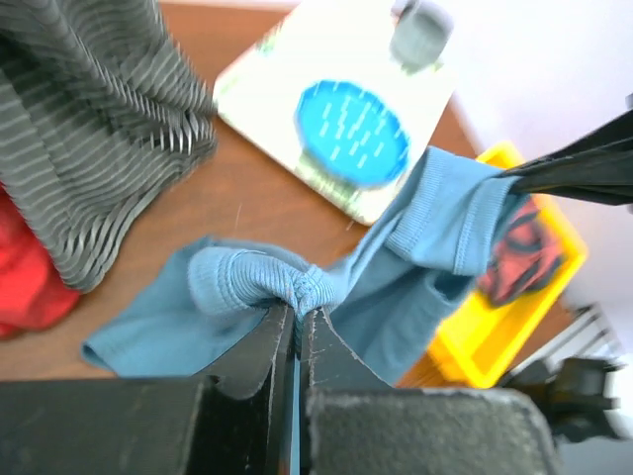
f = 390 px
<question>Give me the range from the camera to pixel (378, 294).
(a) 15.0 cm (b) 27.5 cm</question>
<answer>(b) 27.5 cm</answer>
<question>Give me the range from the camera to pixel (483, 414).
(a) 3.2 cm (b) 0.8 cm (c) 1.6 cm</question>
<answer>(a) 3.2 cm</answer>
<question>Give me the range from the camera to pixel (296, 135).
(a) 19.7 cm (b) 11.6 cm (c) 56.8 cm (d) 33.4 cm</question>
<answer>(c) 56.8 cm</answer>
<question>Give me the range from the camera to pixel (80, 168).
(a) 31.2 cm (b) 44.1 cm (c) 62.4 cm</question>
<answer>(a) 31.2 cm</answer>
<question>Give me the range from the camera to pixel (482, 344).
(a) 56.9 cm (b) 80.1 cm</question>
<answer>(a) 56.9 cm</answer>
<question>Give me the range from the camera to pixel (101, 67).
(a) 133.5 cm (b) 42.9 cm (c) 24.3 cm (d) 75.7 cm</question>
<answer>(c) 24.3 cm</answer>
